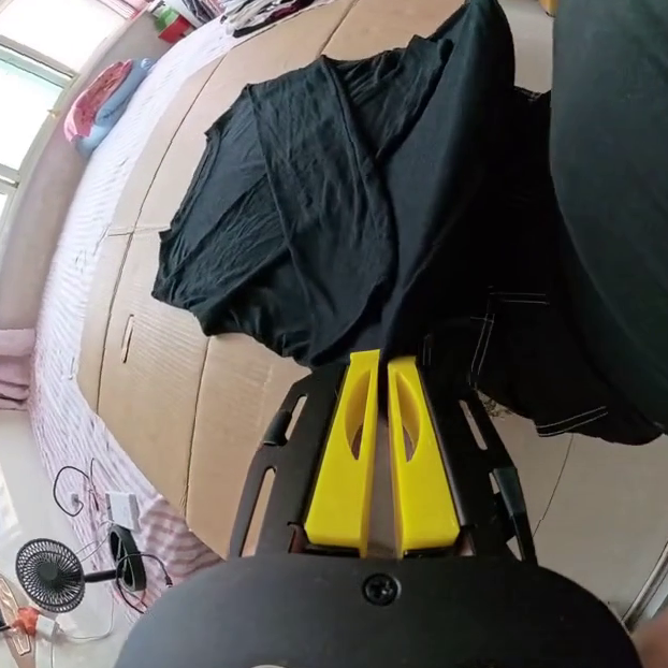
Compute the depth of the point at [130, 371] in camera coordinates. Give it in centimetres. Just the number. 57.1
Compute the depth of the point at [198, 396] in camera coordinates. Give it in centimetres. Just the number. 42.8
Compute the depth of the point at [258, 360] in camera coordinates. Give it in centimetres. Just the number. 36.6
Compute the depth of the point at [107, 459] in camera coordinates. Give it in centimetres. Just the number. 63.9
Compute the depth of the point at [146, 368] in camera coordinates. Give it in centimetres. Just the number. 53.0
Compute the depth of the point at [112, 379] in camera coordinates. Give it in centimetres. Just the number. 62.6
